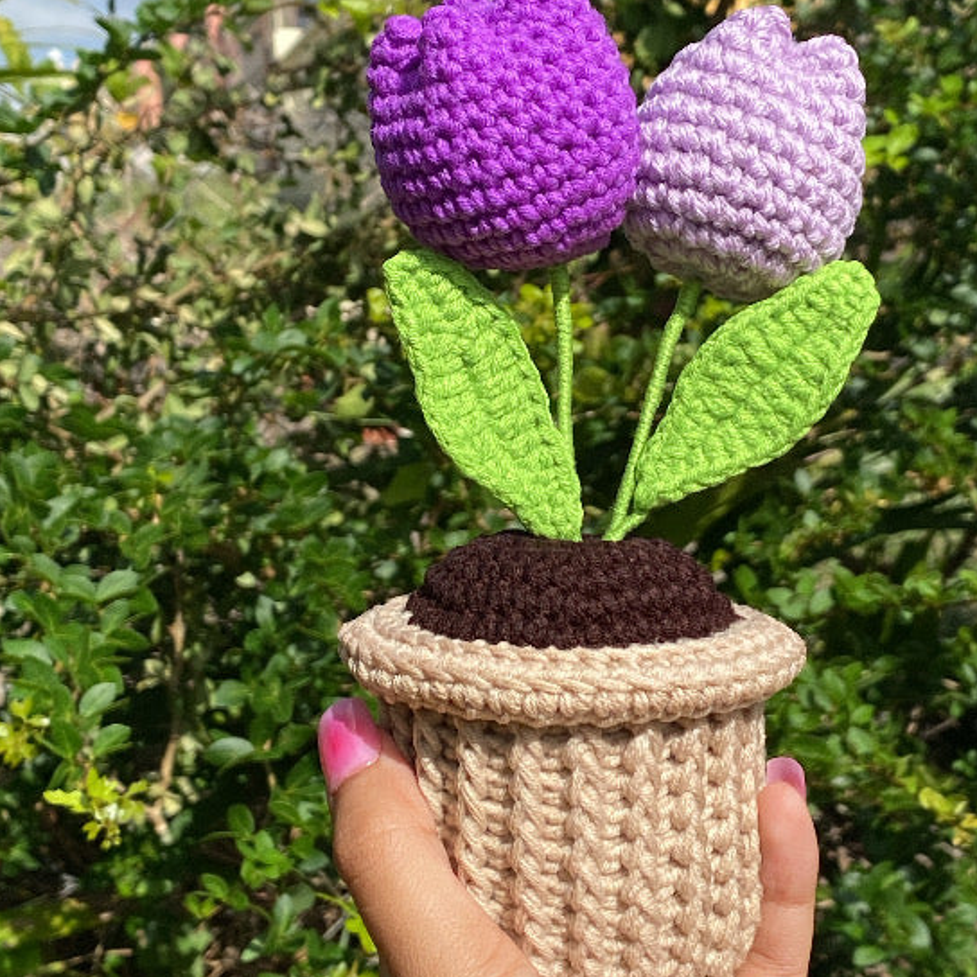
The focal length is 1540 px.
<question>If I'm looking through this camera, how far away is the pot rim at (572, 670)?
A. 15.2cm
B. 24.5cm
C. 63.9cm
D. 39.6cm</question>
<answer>B</answer>
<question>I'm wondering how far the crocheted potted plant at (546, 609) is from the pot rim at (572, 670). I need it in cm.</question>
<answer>1.3cm</answer>
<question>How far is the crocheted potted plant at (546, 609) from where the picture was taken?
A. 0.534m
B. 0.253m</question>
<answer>B</answer>
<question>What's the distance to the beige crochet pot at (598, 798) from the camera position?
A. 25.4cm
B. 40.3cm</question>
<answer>A</answer>
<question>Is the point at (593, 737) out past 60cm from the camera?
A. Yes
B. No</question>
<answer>B</answer>
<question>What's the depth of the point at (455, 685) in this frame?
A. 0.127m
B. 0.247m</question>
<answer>B</answer>
